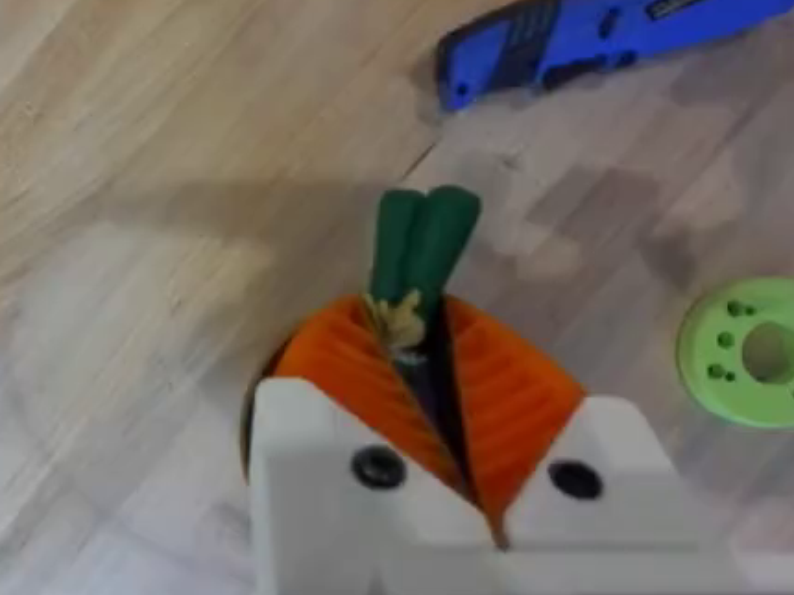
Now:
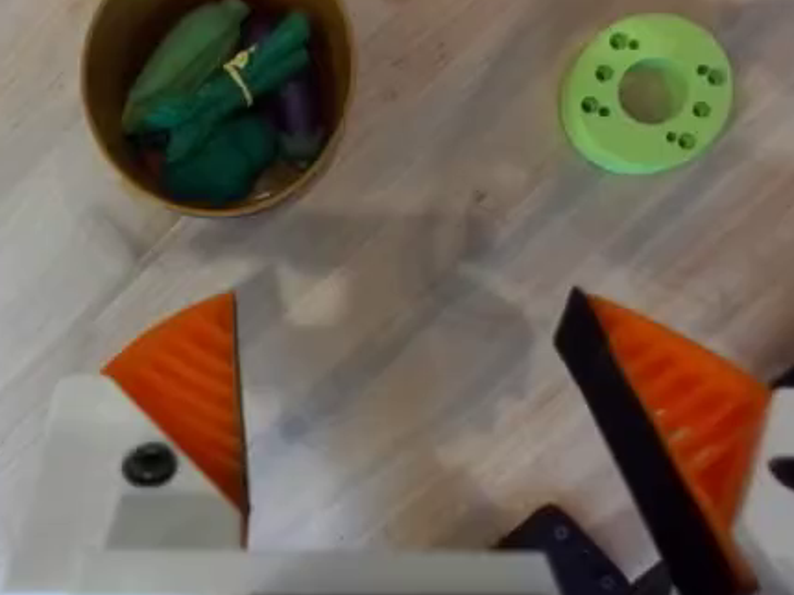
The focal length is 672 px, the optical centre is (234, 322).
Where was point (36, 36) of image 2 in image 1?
[138, 337]
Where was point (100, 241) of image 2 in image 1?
[229, 538]
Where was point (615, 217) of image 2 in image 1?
[745, 464]
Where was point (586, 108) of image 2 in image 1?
[712, 373]
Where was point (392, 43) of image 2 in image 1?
[505, 315]
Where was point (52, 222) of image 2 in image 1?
[176, 524]
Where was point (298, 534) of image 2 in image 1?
out of view
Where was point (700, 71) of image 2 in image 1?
out of view
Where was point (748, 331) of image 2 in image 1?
out of view
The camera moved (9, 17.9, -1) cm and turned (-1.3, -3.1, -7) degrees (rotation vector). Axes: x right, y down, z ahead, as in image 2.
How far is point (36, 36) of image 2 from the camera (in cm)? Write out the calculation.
Same point in image 1: (138, 337)
Lens distortion: small
With the camera's turn undone = (138, 337) rotated by (1.3, 3.1, 7) degrees = (175, 312)
Parallax in y = 312 - 36 = 276 px
Pixels from centre = 312 - 322 = -10 px
Depth = (focal length · move down - pixels from centre · move ahead) / parallax = (672 · 17.9 - (-10) · (-1)) / 276 = (12028.8 - 10) / 276 = 12018.8 / 276 = 43.5 cm
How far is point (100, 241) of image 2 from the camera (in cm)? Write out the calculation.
Same point in image 1: (229, 538)
Lens distortion: small
With the camera's turn undone = (229, 538) rotated by (1.3, 3.1, 7) degrees = (240, 521)
Parallax in y = 521 - 241 = 280 px
Pixels from centre = 521 - 322 = 199 px
Depth = (focal length · move down - pixels from centre · move ahead) / parallax = (672 · 17.9 - 199 · (-1)) / 280 = (12028.8 - (-199)) / 280 = 12227.8 / 280 = 43.7 cm
